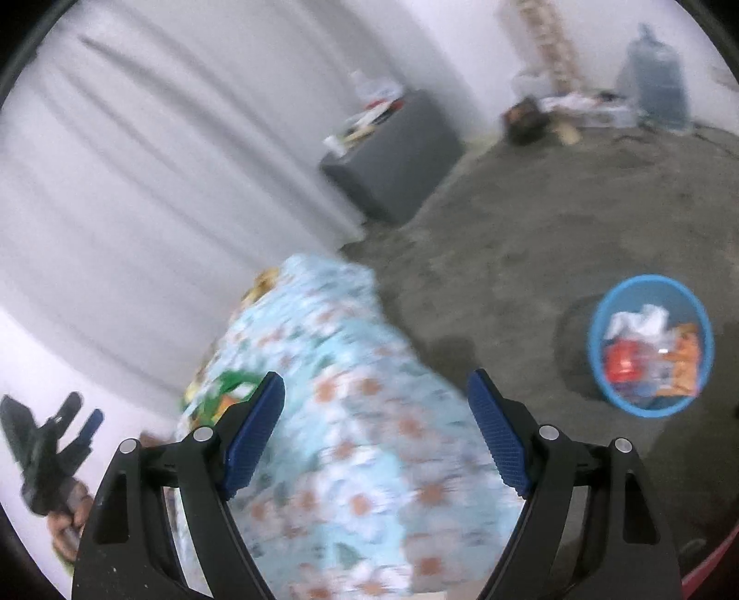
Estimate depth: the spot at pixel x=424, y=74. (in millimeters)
1000 millimeters, roughly.
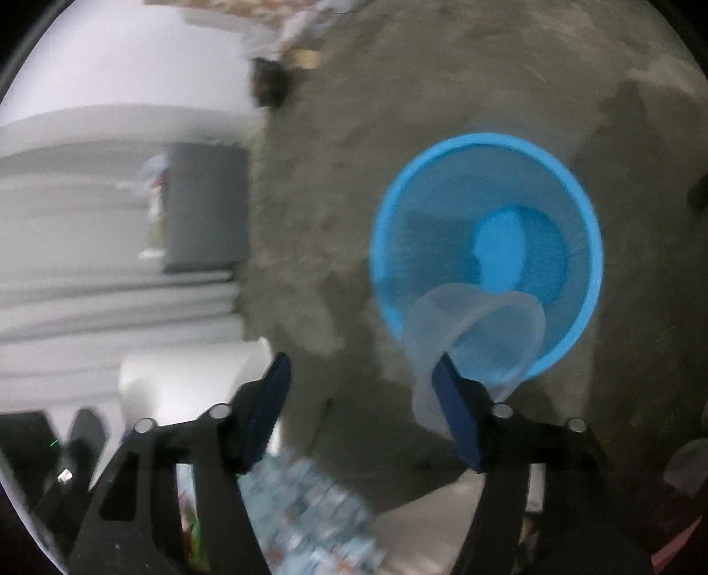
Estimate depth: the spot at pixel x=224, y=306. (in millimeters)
1200 millimeters, roughly.
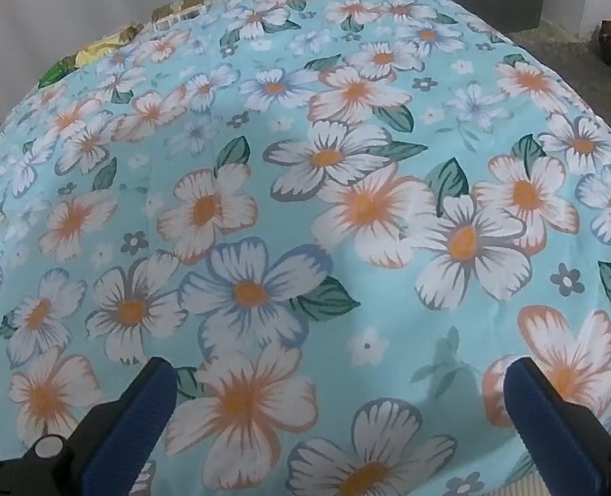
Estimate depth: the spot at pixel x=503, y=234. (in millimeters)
185 millimeters, roughly.
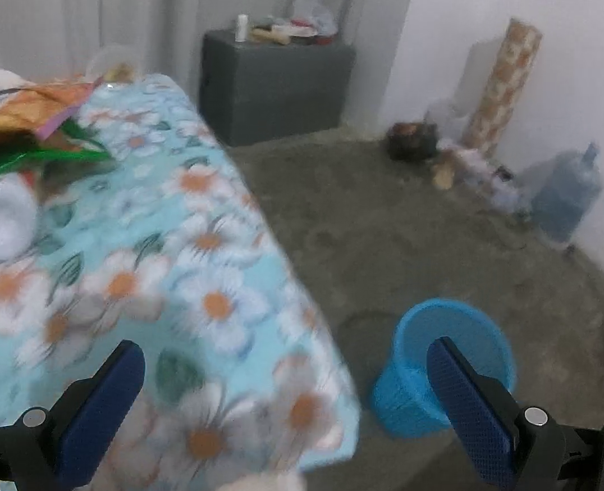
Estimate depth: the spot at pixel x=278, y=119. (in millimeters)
1267 millimeters, roughly.
